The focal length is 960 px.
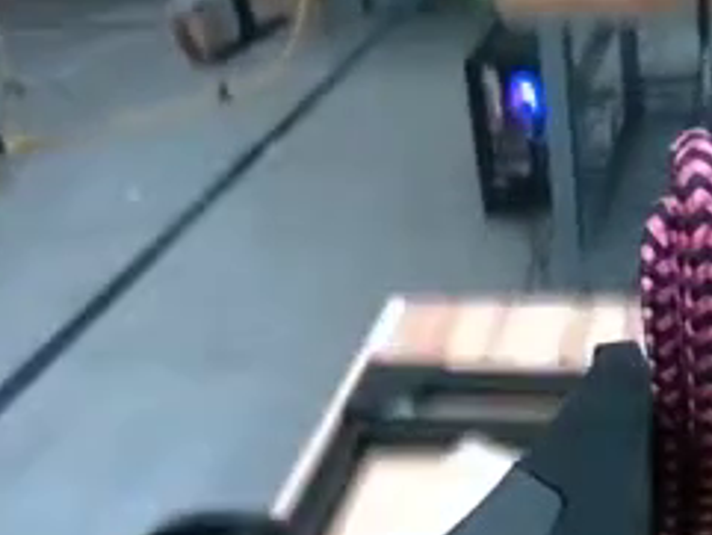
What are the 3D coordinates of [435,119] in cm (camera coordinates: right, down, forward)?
(29.9, -54.6, 355.6)

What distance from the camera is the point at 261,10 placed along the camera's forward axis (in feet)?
15.94

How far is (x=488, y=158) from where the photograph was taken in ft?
8.76

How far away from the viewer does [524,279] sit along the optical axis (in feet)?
8.11

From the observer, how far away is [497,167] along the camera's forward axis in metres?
2.67

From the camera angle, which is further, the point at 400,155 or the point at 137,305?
the point at 400,155

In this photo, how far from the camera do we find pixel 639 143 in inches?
104.65

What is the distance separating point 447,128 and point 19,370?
162.0 cm

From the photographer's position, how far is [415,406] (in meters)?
0.70

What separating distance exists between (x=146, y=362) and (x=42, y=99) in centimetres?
240.0

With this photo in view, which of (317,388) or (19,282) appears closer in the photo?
(317,388)

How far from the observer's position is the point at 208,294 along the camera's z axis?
273.2 cm

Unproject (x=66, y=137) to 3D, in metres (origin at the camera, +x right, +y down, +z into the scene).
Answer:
(-1.073, -0.506, 4.018)

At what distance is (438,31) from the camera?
4.56 metres

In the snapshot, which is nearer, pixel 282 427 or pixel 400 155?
pixel 282 427

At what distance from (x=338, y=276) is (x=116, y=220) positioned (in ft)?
3.00

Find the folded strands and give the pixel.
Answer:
[701,424]

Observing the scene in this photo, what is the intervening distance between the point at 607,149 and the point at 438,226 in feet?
1.82
